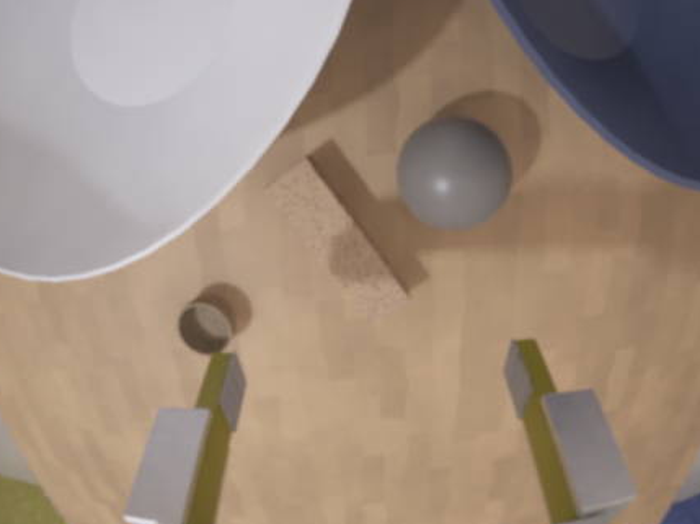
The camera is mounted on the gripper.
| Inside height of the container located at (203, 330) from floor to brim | 16 mm |
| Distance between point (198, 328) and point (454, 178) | 180 mm |
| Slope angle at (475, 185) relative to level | 8° |
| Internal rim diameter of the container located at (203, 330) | 33 mm |
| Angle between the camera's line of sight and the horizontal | 72° |
